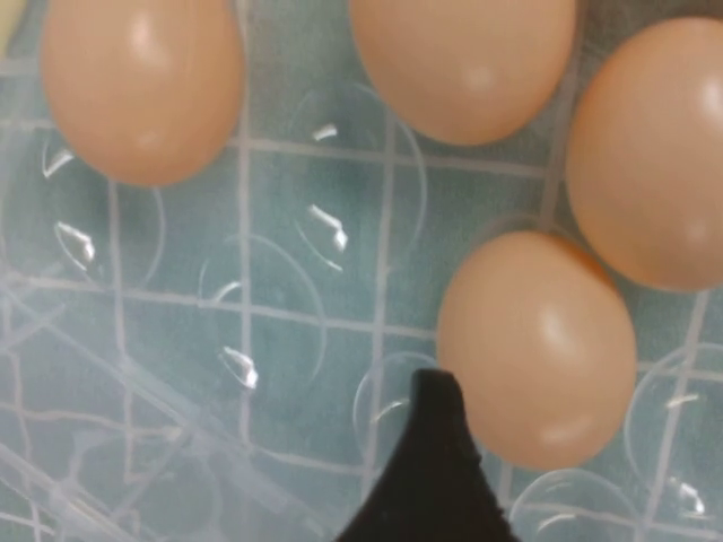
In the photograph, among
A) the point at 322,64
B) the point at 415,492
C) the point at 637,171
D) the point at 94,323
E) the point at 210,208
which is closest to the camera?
the point at 415,492

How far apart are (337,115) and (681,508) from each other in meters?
0.142

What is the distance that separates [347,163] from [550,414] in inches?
3.19

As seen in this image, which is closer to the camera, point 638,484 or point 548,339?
point 548,339

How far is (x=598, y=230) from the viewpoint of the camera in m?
0.134

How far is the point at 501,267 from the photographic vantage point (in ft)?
0.484

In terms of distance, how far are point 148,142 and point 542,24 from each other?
83 mm

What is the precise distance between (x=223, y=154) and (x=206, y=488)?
0.369 feet

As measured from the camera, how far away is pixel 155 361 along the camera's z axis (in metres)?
0.215

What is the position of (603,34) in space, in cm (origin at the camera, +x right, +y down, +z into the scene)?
(5.3, -5.4, 15.3)

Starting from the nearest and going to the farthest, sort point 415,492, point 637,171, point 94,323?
1. point 415,492
2. point 637,171
3. point 94,323

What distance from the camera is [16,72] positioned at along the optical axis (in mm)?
193

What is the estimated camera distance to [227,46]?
0.150 meters

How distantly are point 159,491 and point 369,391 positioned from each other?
0.286 ft

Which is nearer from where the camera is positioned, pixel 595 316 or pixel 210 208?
pixel 595 316

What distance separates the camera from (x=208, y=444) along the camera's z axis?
222 millimetres

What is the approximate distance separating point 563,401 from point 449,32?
2.98 inches

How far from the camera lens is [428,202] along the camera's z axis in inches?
6.98

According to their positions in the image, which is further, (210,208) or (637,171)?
(210,208)

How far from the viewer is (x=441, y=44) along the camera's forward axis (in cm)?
12.5

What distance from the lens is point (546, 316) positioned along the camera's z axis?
0.462ft

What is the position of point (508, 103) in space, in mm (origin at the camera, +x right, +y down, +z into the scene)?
(27, -33, 130)

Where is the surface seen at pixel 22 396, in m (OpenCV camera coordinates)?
(-0.115, 0.040, 0.234)
